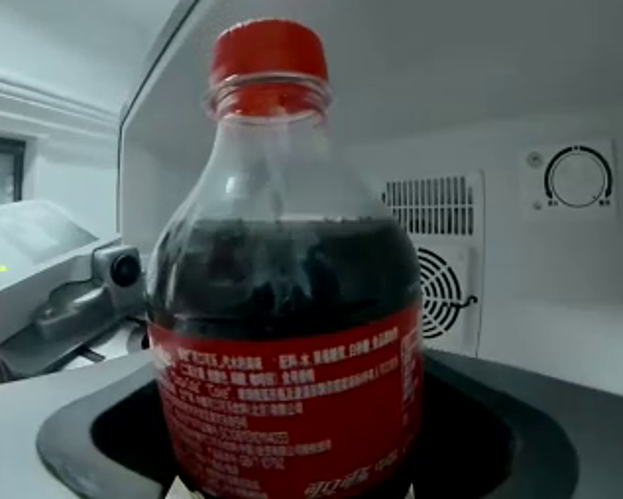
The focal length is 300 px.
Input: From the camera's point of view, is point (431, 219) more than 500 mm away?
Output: Nope
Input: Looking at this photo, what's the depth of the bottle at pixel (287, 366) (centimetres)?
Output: 6.4 cm
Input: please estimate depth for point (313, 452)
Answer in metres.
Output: 0.068 m
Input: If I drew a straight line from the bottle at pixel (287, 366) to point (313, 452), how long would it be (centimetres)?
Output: 2.6 cm
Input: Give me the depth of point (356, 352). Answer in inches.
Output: 2.7 in
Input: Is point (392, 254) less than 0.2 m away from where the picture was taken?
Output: Yep
